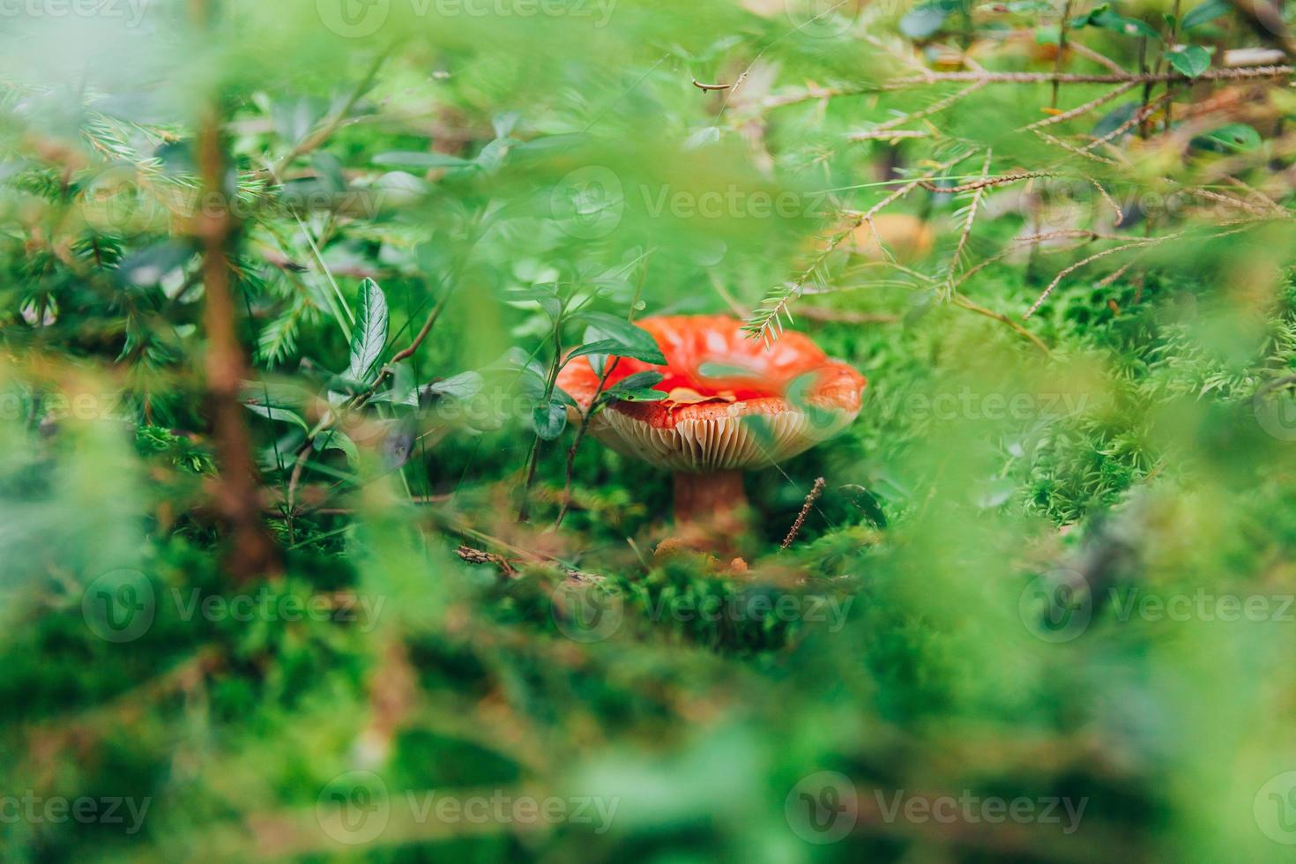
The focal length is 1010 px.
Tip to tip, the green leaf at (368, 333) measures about 2.8 cm.
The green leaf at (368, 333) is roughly 1.0 cm across.
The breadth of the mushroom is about 9.2 cm.
